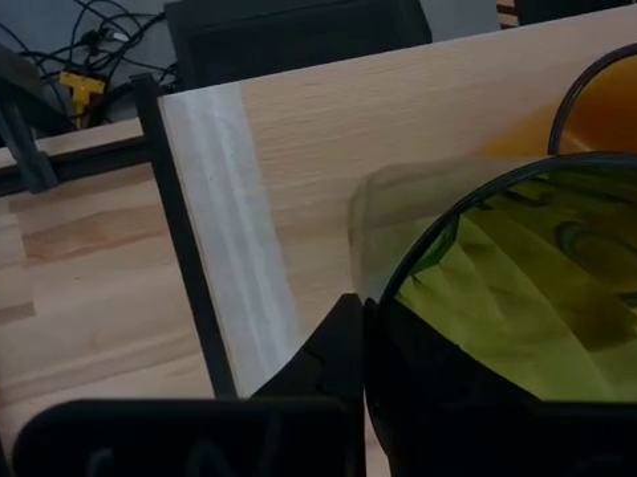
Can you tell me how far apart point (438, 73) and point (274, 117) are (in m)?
0.11

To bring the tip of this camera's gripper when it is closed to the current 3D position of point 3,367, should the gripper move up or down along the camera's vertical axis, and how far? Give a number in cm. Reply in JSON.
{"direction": "down", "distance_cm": 9.2}

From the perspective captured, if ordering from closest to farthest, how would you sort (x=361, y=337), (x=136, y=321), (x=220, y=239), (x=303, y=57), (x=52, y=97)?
(x=361, y=337) < (x=220, y=239) < (x=136, y=321) < (x=303, y=57) < (x=52, y=97)

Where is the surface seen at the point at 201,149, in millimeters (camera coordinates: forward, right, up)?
(254, -69, 52)

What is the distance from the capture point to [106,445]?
35 mm

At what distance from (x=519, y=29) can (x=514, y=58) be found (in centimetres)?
1.9

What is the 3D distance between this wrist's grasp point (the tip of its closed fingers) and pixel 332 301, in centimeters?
15.2

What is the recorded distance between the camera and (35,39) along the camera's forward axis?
110.8 cm

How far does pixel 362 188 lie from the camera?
0.840 feet

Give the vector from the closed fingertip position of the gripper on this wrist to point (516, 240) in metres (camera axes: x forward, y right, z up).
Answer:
(0.036, 0.055, 0.020)

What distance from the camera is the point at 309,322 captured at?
25.8 centimetres

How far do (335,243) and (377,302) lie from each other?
0.17 meters

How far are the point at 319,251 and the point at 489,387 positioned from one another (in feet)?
0.66

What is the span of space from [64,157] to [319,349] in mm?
376

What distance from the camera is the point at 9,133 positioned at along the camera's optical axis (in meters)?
0.34

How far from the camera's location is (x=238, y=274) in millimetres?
255

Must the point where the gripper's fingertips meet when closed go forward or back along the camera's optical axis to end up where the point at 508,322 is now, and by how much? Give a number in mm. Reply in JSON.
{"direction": "forward", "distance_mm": 30}

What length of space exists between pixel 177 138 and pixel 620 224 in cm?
22.1

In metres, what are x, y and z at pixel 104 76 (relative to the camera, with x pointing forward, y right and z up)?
(1.126, -0.556, 0.422)

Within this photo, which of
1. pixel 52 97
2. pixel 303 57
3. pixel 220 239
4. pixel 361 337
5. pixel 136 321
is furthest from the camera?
pixel 52 97

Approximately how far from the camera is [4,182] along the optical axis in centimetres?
37.1

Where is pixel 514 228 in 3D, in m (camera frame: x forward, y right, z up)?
(0.145, 0.067, 0.003)

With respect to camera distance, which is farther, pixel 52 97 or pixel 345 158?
pixel 52 97

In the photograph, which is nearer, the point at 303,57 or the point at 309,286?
the point at 309,286

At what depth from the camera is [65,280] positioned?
38.3cm

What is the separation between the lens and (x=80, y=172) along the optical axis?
0.38 meters
